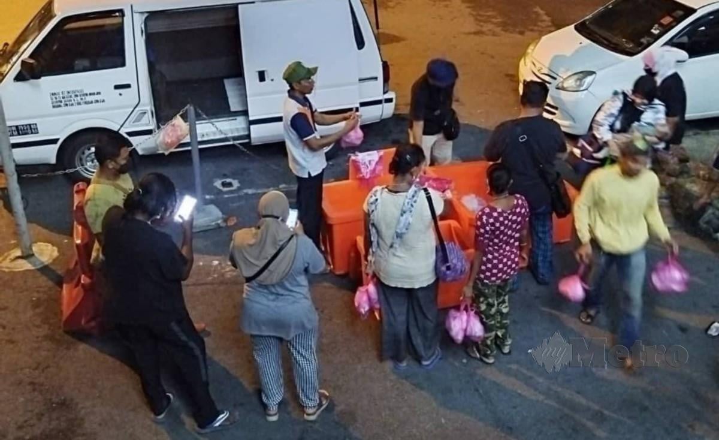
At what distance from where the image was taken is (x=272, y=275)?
4.64 m

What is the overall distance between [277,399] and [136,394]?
1054 mm

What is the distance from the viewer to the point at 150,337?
4938 millimetres

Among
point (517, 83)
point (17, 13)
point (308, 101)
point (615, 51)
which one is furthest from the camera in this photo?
point (17, 13)

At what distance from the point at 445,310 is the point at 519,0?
928cm

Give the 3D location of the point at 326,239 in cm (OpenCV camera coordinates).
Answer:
(-28, 17, 687)

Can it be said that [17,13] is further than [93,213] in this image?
Yes

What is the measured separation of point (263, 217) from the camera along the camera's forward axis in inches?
182

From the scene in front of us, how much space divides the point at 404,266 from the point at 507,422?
49.4 inches

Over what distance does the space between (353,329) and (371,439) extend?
116 cm

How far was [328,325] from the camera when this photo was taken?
628 centimetres

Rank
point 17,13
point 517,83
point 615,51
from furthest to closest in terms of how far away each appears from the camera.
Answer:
point 17,13 → point 517,83 → point 615,51

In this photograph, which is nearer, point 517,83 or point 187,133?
point 187,133

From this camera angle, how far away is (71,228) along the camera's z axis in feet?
25.0

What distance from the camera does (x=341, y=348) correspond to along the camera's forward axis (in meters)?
6.03

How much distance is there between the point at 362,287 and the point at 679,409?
2316mm

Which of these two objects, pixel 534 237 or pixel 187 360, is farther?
pixel 534 237

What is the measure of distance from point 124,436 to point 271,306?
56.7 inches

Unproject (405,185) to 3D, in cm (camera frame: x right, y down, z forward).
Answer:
(29, -22, 507)

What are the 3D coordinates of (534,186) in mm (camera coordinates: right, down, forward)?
(1356, -262, 6250)

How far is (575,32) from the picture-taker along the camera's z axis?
32.2 feet

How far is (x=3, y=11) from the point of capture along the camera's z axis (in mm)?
13328

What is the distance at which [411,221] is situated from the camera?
507 centimetres
